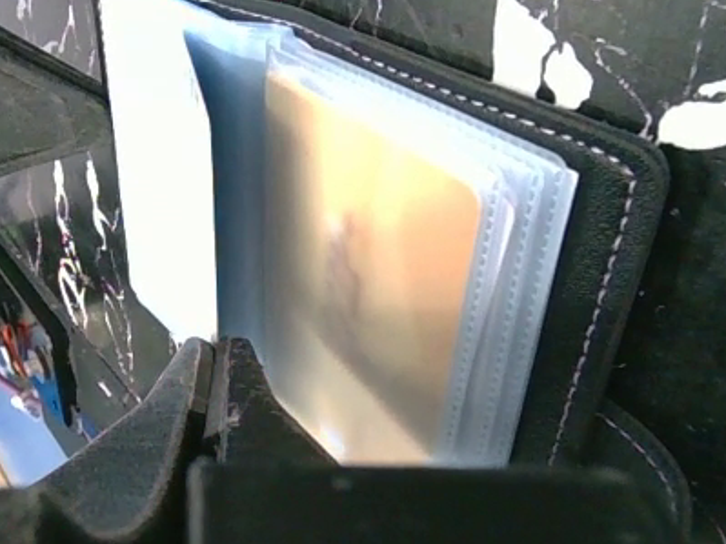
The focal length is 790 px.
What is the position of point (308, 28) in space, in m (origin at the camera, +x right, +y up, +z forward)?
(-0.010, 0.045, 0.146)

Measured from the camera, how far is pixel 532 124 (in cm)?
11.7

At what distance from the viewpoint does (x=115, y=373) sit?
0.32 m

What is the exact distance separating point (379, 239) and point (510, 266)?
30mm

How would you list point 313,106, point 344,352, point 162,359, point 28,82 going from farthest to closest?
point 162,359
point 28,82
point 344,352
point 313,106

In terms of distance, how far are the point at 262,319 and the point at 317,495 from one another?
0.16m

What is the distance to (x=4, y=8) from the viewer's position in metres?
0.27

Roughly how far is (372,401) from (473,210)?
0.06 meters

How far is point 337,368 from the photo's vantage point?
177 mm

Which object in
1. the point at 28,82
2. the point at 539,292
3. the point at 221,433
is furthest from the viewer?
the point at 28,82

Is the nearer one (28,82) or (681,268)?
(681,268)

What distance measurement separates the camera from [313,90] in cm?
14.8

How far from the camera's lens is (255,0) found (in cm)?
15.6

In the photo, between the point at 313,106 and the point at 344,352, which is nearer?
the point at 313,106

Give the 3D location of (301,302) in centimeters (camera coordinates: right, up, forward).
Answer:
(-1.4, -0.7, 17.8)

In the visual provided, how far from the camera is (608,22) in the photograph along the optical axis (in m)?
0.10

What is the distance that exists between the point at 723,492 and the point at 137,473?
82 mm

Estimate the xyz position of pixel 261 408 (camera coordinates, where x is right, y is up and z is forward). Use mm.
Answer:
(-14, -18, 104)

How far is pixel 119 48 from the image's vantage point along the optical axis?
7.59 inches

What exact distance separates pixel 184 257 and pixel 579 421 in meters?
0.12

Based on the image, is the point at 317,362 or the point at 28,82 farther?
the point at 28,82

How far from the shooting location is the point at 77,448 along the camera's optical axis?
0.42 metres

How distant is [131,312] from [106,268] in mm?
20
